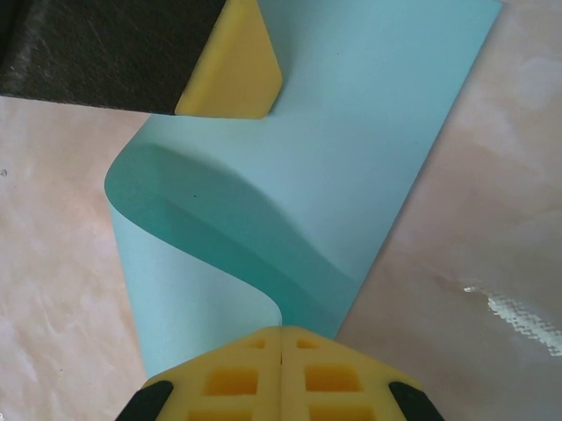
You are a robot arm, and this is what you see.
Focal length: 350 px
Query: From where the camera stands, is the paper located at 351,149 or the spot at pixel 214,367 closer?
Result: The spot at pixel 214,367
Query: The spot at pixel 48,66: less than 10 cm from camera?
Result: Yes
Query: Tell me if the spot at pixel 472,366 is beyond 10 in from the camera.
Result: No
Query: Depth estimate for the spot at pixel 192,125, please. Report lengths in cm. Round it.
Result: About 13 cm
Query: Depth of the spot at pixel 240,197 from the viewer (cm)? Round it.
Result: About 12 cm
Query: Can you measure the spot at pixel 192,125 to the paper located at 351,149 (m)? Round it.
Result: About 0.06 m
